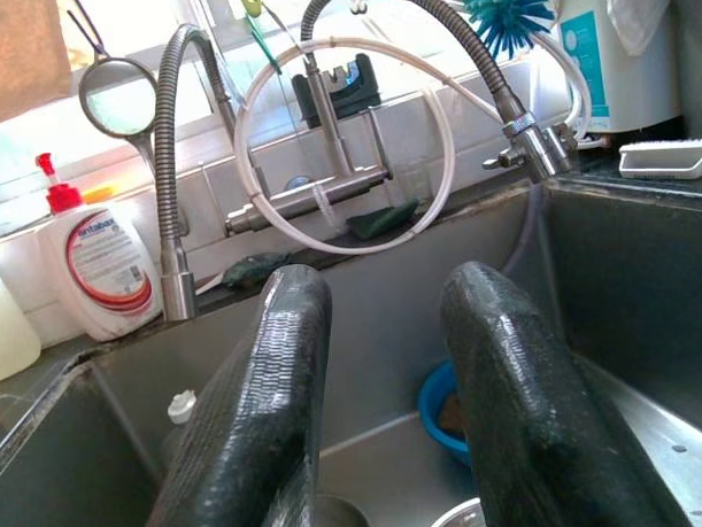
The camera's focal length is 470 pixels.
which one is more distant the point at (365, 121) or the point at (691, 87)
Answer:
point at (365, 121)
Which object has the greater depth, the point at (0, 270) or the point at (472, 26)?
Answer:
point at (0, 270)
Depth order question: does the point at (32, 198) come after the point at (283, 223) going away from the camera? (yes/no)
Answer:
yes
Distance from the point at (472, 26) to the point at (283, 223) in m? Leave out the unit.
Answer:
0.240
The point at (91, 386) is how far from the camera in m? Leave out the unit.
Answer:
0.438
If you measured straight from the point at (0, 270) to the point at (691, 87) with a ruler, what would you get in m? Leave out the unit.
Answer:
0.680
